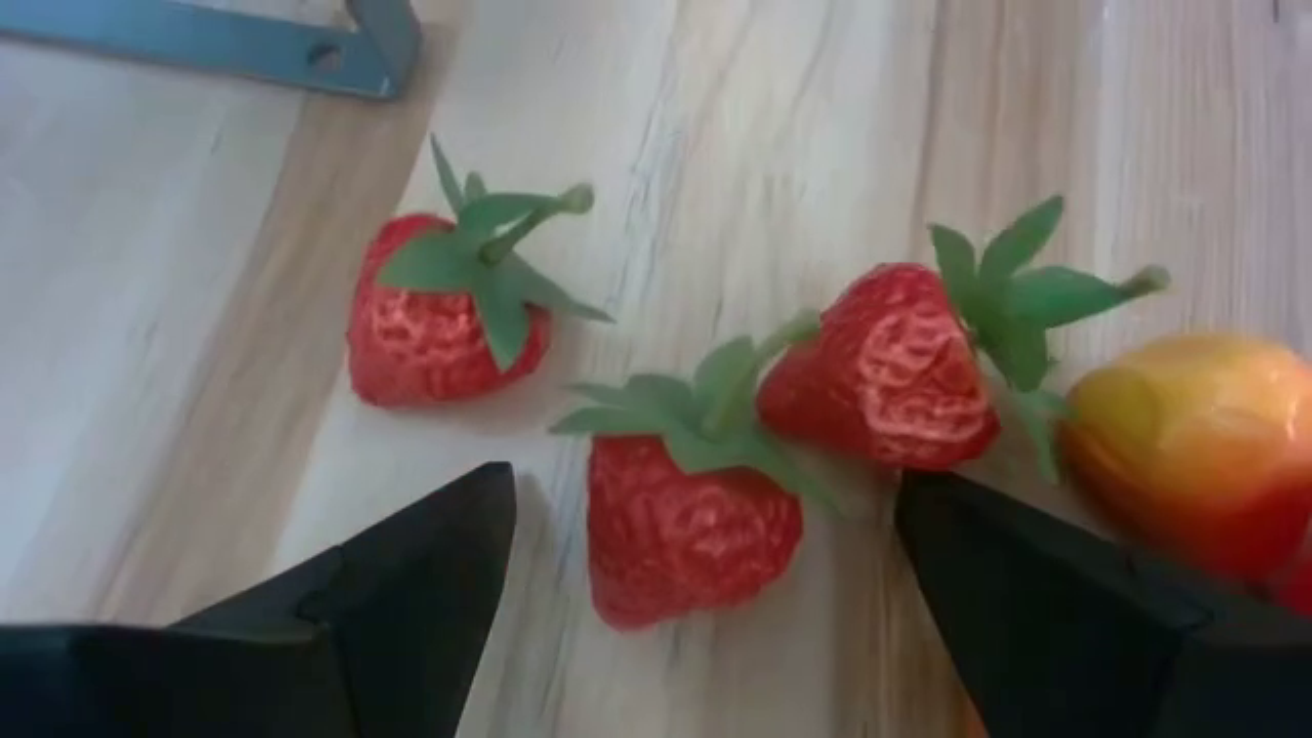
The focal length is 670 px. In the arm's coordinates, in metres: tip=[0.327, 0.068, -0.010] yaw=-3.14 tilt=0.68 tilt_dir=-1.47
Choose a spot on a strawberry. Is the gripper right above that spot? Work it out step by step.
Strawberry: at (687, 523)
Going straight down, the gripper lands at: (721, 491)
Offset right in the image: about -0.004 m
Offset up in the image: about -0.008 m
Image right, in the arm's axes = (cos(yaw), sin(yaw)) = (cos(-3.14), sin(-3.14)) = (-1.000, -0.002)
Image up, in the arm's axes = (-sin(yaw), cos(yaw)) = (0.002, -1.000)
Move = offset right * image right + offset up * image up = -0.004 * (-1.000, -0.002) + (-0.008) * (0.002, -1.000) = (0.004, 0.008) m
New position = tip + move = (0.327, 0.068) + (0.004, 0.008) = (0.331, 0.076) m
Length of the move = sqrt(0.004^2 + 0.008^2) = 0.009 m
Lined up (within 0.02 m)? 0.009 < 0.02, so yes
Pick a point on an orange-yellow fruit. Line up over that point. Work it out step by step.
Orange-yellow fruit: at (1210, 452)
Going straight down, the gripper lands at: (721, 491)
Offset right in the image: about 0.063 m
Offset up in the image: about 0.001 m
Image right, in the arm's axes = (cos(yaw), sin(yaw)) = (cos(-3.14), sin(-3.14)) = (-1.000, -0.002)
Image up, in the arm's axes = (-sin(yaw), cos(yaw)) = (0.002, -1.000)
Move = offset right * image right + offset up * image up = 0.063 * (-1.000, -0.002) + 0.001 * (0.002, -1.000) = (-0.063, -0.001) m
New position = tip + move = (0.327, 0.068) + (-0.063, -0.001) = (0.264, 0.067) m
Length of the move = sqrt((-0.063)^2 + (-0.001)^2) = 0.063 m
Lined up to begin with (within 0.02 m)? 0.063 >= 0.02, so no
